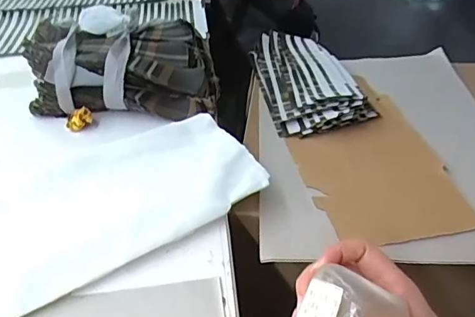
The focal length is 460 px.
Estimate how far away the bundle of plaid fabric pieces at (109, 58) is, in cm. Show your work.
Endpoints: (25, 58), (213, 64)
Real size ≈ 29.2 cm
Size in the image = √((213 − 25)² + (64 − 58)²) = 188 px
Depth = focal length × real size ÷ size in the image = 460 × 29.2 ÷ 188 = 71.4 cm
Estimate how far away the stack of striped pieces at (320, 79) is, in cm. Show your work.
Endpoints: (274, 30), (311, 135)
Real size ≈ 18.8 cm
Size in the image = √((311 − 274)² + (135 − 30)²) = 111 px
Depth = focal length × real size ÷ size in the image = 460 × 18.8 ÷ 111 = 77.9 cm
